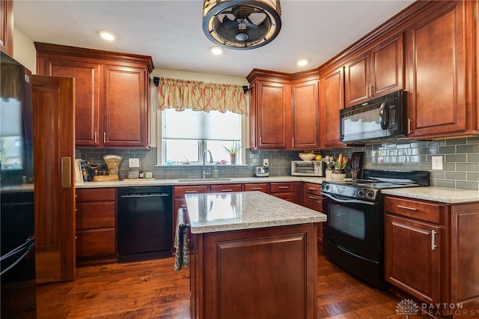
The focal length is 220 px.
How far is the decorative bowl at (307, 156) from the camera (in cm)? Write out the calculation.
Edge pixels: (298, 155), (315, 155)
True size ~ 28.8 cm
Size in pixels = 315 - 298 = 17 px
Distance from the camera = focal length * true size / size in pixels = 220 * 28.8 / 17 = 372.7 cm
